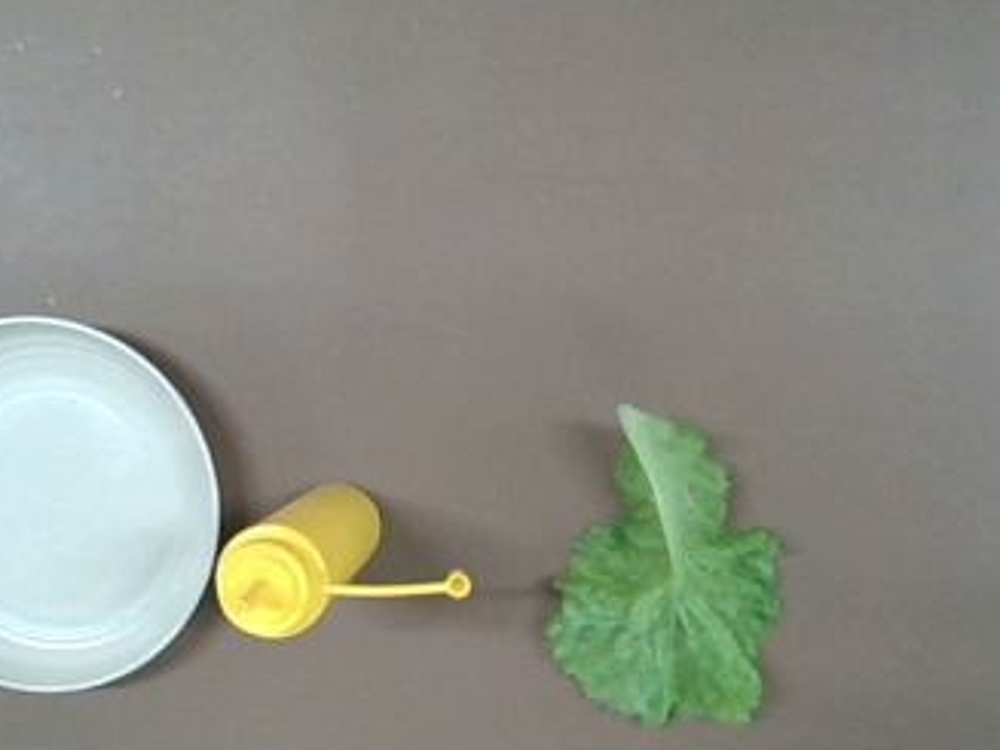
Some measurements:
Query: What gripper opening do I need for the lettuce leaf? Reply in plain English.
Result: Close to 10.7cm.
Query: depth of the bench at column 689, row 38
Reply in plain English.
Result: The depth is 58.7cm.
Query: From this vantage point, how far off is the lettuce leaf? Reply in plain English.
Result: It's about 59.0cm away.
